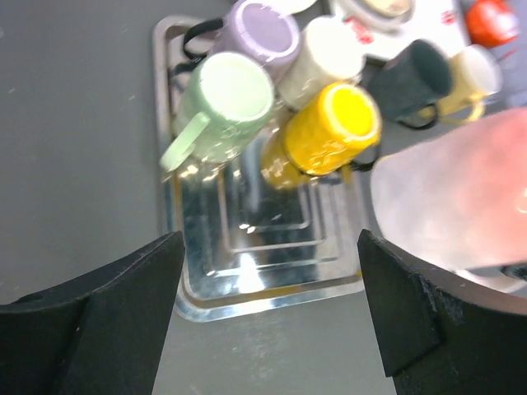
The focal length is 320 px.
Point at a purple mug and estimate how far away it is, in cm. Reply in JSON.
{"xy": [255, 30], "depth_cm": 32.6}
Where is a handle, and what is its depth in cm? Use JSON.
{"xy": [179, 150], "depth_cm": 29.9}
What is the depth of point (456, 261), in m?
0.192
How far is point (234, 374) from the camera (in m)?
0.322
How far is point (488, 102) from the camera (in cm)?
64.7
